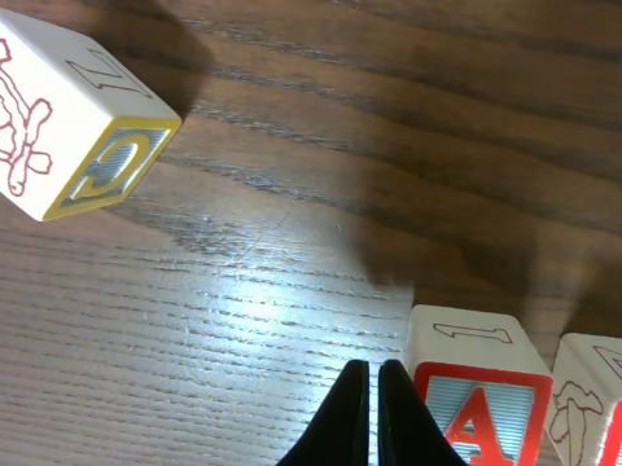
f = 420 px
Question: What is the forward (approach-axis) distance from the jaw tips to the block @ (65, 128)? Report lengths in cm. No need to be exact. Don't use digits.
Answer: one centimetre

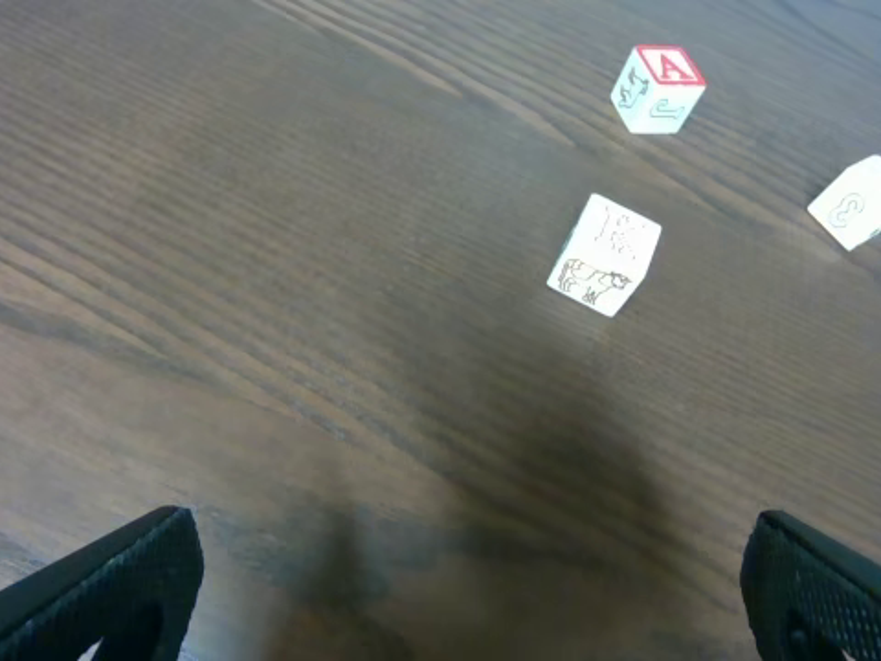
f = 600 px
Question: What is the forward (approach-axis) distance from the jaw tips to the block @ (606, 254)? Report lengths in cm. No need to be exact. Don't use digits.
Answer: fourteen centimetres

